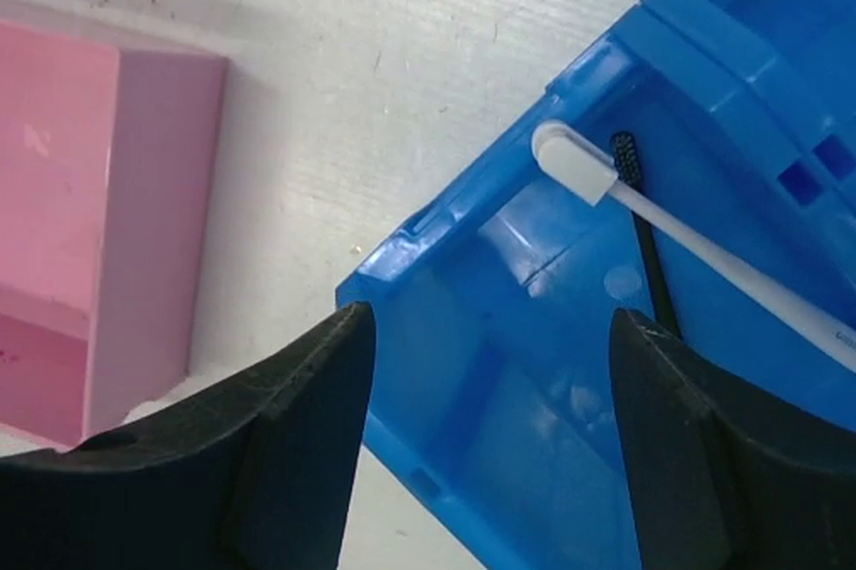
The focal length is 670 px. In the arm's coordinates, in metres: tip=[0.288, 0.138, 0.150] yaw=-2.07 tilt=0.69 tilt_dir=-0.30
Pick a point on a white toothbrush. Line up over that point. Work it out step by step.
White toothbrush: at (710, 249)
Going straight down, the gripper lands at: (548, 215)
Offset right in the image ≈ 0.064 m
Offset up in the image ≈ -0.004 m
Image right, in the arm's axes = (cos(yaw), sin(yaw)) = (cos(-2.07), sin(-2.07)) = (-0.479, -0.878)
Image up, in the arm's axes = (-sin(yaw), cos(yaw)) = (0.878, -0.479)
Move = offset right × image right + offset up × image up = 0.064 × (-0.479, -0.878) + (-0.004) × (0.878, -0.479) = (-0.034, -0.054) m
Target = tip + move = (0.288, 0.138) + (-0.034, -0.054) = (0.254, 0.084) m
Length of the move = √((-0.034)² + (-0.054)²) = 0.064 m
Already lined up (within 0.02 m)? 0.064 ≥ 0.02, so no
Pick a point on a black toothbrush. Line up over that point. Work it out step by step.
Black toothbrush: at (645, 240)
Going straight down, the gripper lands at: (548, 215)
Offset right in the image ≈ 0.042 m
Offset up in the image ≈ -0.009 m
Image right, in the arm's axes = (cos(yaw), sin(yaw)) = (cos(-2.07), sin(-2.07)) = (-0.479, -0.878)
Image up, in the arm's axes = (-sin(yaw), cos(yaw)) = (0.878, -0.479)
Move = offset right × image right + offset up × image up = 0.042 × (-0.479, -0.878) + (-0.009) × (0.878, -0.479) = (-0.028, -0.033) m
Target = tip + move = (0.288, 0.138) + (-0.028, -0.033) = (0.260, 0.105) m
Length of the move = √((-0.028)² + (-0.033)²) = 0.043 m
Already lined up (within 0.02 m)? 0.043 ≥ 0.02, so no
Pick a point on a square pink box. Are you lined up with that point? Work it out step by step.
Square pink box: at (63, 206)
Going straight down, the gripper lands at: (548, 215)
Offset right in the image ≈ -0.240 m
Offset up in the image ≈ -0.003 m
Image right, in the arm's axes = (cos(yaw), sin(yaw)) = (cos(-2.07), sin(-2.07)) = (-0.479, -0.878)
Image up, in the arm's axes = (-sin(yaw), cos(yaw)) = (0.878, -0.479)
Move = offset right × image right + offset up × image up = -0.240 × (-0.479, -0.878) + (-0.003) × (0.878, -0.479) = (0.112, 0.212) m
Target = tip + move = (0.288, 0.138) + (0.112, 0.212) = (0.400, 0.350) m
Length of the move = √(0.112² + 0.212²) = 0.240 m
Lined up (within 0.02 m)? 0.240 ≥ 0.02, so no
